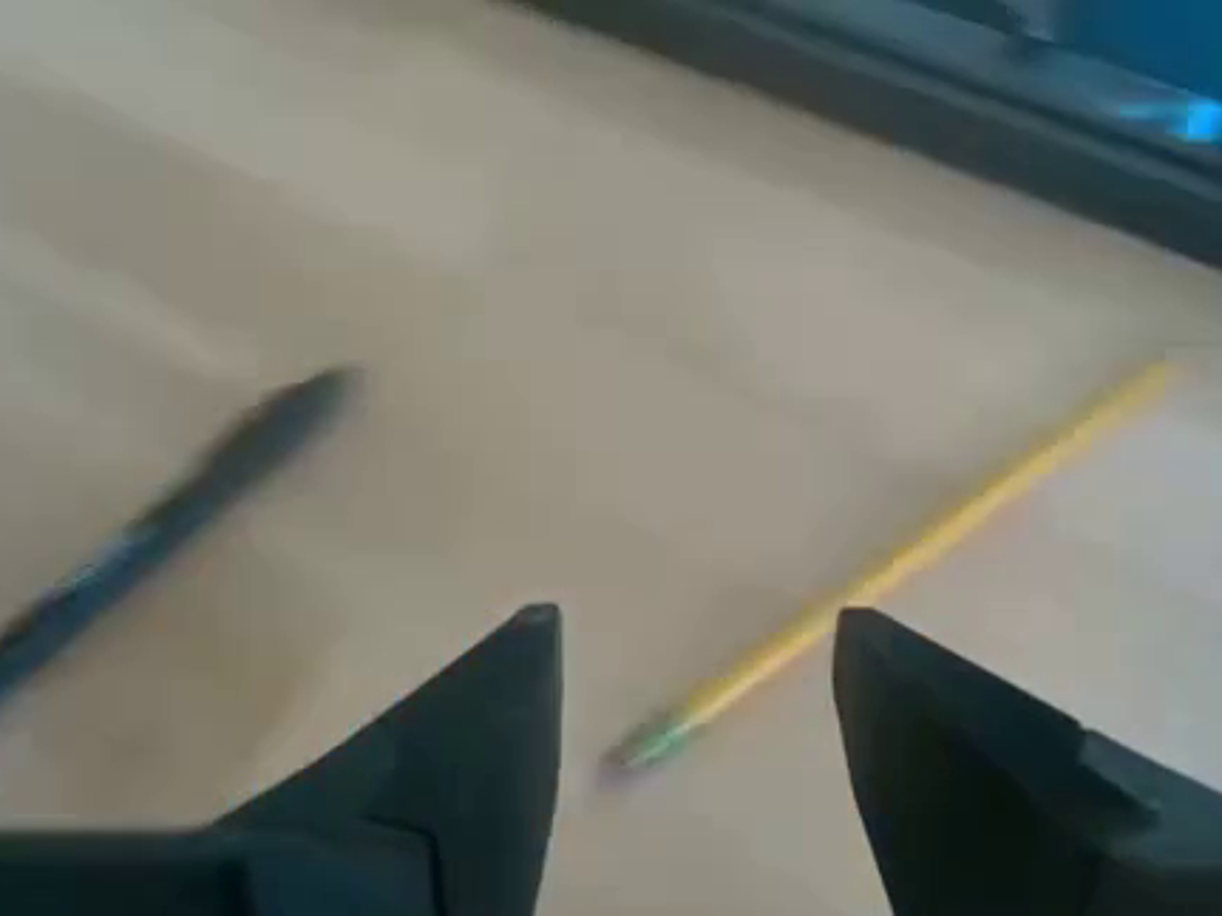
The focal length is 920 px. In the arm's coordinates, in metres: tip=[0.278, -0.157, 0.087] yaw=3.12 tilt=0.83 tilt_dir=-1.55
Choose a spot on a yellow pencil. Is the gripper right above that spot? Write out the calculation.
Yellow pencil: at (673, 724)
Where the gripper would land: (691, 802)
Gap right in the image ≈ -0.003 m
Gap up in the image ≈ 0.017 m
Image right, in the arm's axes = (cos(yaw), sin(yaw)) = (cos(3.12), sin(3.12)) = (-1.000, 0.022)
Image up, in the arm's axes = (-sin(yaw), cos(yaw)) = (-0.022, -1.000)
Move = gap right × image right + gap up × image up = -0.003 × (-1.000, 0.022) + 0.017 × (-0.022, -1.000) = (0.003, -0.017) m
Target = tip + move = (0.278, -0.157) + (0.003, -0.017) = (0.281, -0.174) m
Distance to move = √(0.003² + (-0.017)²) = 0.017 m
Lined up (within 0.02 m)? 0.017 < 0.02, so yes
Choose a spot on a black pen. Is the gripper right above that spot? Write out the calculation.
Black pen: at (296, 409)
Where the gripper would land: (691, 802)
Gap right in the image ≈ -0.098 m
Gap up in the image ≈ 0.096 m
Image right, in the arm's axes = (cos(yaw), sin(yaw)) = (cos(3.12), sin(3.12)) = (-1.000, 0.022)
Image up, in the arm's axes = (-sin(yaw), cos(yaw)) = (-0.022, -1.000)
Move = gap right × image right + gap up × image up = -0.098 × (-1.000, 0.022) + 0.096 × (-0.022, -1.000) = (0.096, -0.098) m
Target = tip + move = (0.278, -0.157) + (0.096, -0.098) = (0.374, -0.255) m
Distance to move = √(0.096² + (-0.098)²) = 0.137 m
Lined up (within 0.02 m)? 0.137 ≥ 0.02, so no
